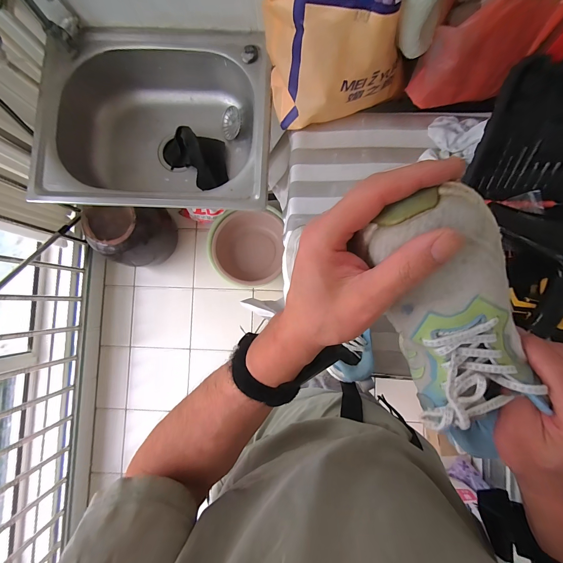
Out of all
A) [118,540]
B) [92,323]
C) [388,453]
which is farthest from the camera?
[92,323]

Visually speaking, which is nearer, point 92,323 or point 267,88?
point 267,88

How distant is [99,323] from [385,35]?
1.569 meters

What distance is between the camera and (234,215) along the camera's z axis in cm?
128.6

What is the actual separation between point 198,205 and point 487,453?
59.0 cm

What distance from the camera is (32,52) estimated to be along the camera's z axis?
25.40 inches

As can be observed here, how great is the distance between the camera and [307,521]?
222 mm

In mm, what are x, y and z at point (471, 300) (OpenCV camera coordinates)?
(134, 14, 201)

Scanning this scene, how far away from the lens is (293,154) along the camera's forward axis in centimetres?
62.1

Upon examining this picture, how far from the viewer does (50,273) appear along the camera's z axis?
121.7 centimetres

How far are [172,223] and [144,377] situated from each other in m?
0.889

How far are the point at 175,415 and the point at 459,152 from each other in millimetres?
658

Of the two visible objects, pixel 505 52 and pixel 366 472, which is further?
pixel 505 52

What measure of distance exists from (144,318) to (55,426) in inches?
22.68

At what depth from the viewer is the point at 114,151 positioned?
72.3cm

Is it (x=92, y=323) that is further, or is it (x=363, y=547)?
(x=92, y=323)

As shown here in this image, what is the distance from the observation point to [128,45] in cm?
65.0

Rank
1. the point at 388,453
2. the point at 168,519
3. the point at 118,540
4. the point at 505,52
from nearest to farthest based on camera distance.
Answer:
the point at 118,540 → the point at 168,519 → the point at 388,453 → the point at 505,52

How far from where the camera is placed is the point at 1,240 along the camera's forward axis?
104.8cm

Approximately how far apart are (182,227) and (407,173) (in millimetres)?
1425

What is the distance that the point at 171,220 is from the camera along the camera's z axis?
4.471 ft

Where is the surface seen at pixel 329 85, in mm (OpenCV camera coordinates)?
(83, -337, 491)

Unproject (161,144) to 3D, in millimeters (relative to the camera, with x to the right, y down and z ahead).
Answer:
(-310, -354, 736)
